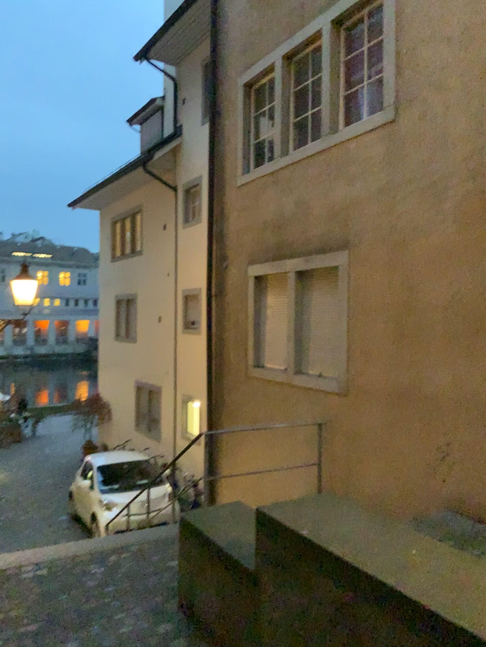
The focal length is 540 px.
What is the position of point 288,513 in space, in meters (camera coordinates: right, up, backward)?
(0.24, -1.00, -2.74)

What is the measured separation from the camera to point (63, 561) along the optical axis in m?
4.38

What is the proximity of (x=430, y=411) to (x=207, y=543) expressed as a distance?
2365mm

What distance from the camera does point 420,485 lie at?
4.81 metres

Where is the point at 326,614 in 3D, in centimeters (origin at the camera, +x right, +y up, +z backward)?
(37, -130, -235)

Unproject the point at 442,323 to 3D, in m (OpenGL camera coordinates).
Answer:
(1.72, -0.06, -4.60)

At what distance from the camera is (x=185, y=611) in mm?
3568

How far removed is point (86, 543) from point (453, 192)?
4421 mm

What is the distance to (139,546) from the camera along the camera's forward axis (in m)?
4.70

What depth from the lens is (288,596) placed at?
2.60m

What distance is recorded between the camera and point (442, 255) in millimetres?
4609

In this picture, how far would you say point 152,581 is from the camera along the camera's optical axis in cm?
402

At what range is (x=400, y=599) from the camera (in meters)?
2.01

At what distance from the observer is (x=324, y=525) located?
255 centimetres

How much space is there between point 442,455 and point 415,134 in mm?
2857
